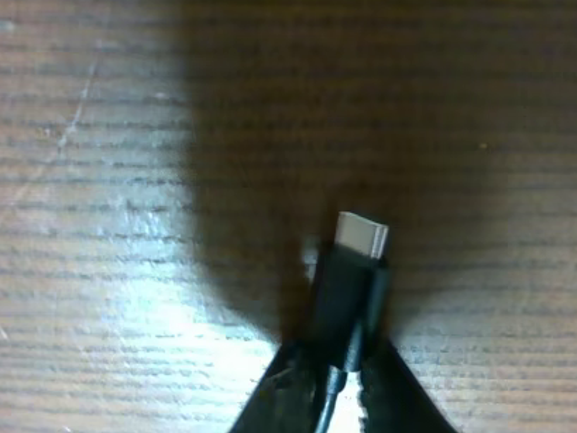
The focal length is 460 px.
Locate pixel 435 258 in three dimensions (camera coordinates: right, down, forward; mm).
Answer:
(27, 8, 82)

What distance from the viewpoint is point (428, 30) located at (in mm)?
66

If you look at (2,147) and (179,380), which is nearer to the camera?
(2,147)

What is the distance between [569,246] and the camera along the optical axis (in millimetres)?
79

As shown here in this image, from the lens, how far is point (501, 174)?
0.243 feet

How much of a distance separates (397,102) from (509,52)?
18 millimetres

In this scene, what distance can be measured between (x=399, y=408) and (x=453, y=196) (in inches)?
1.40

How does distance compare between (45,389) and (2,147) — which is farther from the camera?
(45,389)

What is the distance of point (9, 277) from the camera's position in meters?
0.091

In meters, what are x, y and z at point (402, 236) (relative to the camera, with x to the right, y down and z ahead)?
(0.021, 0.004, 0.081)

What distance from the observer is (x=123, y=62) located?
0.234 feet

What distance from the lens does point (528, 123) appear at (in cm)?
7.0

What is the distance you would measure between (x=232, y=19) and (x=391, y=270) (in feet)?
0.165

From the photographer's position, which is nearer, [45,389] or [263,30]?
[263,30]

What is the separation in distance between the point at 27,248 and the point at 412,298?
73 millimetres

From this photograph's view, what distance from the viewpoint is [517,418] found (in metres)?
0.099

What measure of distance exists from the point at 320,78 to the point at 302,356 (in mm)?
50

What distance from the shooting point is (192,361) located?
0.098 metres

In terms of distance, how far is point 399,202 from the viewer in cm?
7.8

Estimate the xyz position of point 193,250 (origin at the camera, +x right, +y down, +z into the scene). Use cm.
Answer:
(-1.7, 0.6, 8.5)
